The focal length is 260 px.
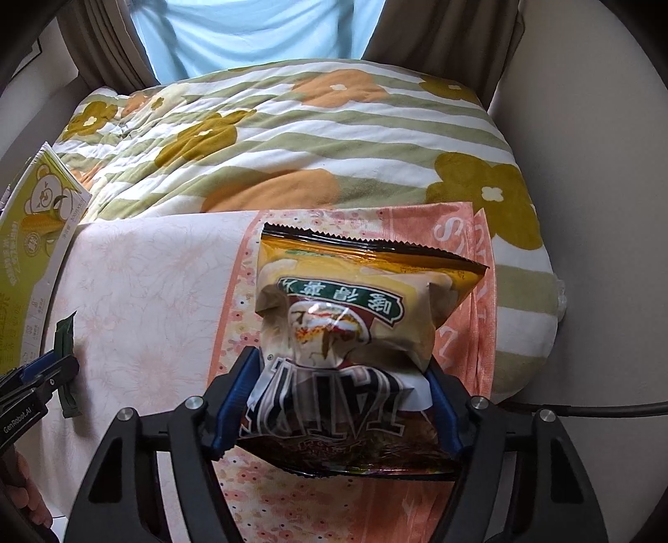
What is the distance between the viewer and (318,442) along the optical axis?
0.250 feet

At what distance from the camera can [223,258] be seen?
18.3 centimetres

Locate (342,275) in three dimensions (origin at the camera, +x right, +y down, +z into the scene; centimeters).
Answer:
(0.2, -0.3, 8.9)

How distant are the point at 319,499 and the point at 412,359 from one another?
12.0 cm

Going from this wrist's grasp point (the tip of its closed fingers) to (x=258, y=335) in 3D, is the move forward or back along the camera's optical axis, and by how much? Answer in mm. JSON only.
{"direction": "forward", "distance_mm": 31}

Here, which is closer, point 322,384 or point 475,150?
point 322,384

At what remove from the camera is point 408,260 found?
0.323ft

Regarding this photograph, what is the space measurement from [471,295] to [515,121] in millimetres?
946

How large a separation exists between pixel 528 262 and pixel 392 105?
0.538m

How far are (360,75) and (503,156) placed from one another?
0.520m

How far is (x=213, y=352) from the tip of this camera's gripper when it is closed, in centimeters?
8.7

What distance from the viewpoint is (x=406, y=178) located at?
17.51 inches

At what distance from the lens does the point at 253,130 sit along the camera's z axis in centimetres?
52.8

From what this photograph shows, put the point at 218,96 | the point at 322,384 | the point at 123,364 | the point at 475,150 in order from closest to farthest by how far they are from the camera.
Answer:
1. the point at 322,384
2. the point at 123,364
3. the point at 475,150
4. the point at 218,96

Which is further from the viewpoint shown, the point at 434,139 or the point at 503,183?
the point at 434,139

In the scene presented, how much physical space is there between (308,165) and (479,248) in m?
0.406

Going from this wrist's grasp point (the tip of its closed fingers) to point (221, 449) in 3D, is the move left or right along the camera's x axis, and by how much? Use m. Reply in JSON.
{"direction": "left", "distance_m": 0.034}

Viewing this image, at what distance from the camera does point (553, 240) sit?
1.619 ft

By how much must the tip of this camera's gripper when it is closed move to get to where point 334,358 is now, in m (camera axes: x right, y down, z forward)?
(-0.001, -0.016, -0.061)

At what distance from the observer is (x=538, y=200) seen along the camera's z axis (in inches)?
21.68

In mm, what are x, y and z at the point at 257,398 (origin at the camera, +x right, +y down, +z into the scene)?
(-26, 38, 77)

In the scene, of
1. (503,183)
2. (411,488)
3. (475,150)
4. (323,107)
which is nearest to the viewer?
(411,488)

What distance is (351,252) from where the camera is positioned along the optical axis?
0.338ft

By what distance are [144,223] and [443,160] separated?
54.1 centimetres

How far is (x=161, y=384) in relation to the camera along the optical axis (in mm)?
144

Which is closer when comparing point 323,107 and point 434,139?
point 434,139

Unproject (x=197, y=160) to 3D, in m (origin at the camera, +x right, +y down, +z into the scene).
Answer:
(-0.326, -0.294, 0.491)
